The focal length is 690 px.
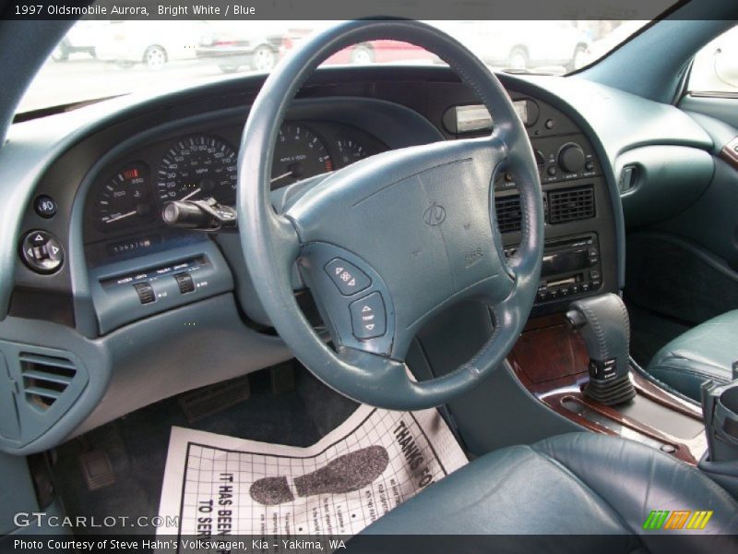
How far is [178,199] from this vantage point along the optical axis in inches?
51.1

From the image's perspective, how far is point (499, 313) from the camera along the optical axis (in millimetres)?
1127

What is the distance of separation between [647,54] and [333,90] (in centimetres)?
131

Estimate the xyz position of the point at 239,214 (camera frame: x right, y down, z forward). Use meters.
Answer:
(-0.16, -0.08, 0.87)

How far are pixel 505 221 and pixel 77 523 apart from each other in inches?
47.1

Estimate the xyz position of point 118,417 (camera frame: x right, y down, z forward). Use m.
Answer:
(-0.55, 0.31, 1.52)

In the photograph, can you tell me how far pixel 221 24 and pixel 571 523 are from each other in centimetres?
106

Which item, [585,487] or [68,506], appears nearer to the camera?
[585,487]

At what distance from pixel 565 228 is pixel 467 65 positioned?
729mm

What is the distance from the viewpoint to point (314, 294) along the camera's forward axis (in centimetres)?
97

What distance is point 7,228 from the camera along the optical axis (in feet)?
3.38

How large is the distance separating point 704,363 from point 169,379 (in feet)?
3.92

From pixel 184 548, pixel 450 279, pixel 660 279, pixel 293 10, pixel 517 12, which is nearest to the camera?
pixel 450 279

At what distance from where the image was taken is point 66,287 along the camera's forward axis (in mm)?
1110

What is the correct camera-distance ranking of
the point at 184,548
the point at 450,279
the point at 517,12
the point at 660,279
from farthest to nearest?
1. the point at 660,279
2. the point at 517,12
3. the point at 184,548
4. the point at 450,279

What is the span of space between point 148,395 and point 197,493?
309 millimetres

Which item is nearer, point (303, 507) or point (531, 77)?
point (303, 507)

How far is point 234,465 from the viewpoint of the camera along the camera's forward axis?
1661 millimetres

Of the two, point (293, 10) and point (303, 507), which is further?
point (303, 507)

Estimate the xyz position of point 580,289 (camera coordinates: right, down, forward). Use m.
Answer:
(0.53, 0.03, 1.72)

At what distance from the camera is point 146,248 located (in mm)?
1282

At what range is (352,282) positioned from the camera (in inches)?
37.3

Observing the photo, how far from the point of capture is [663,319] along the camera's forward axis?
2385 millimetres
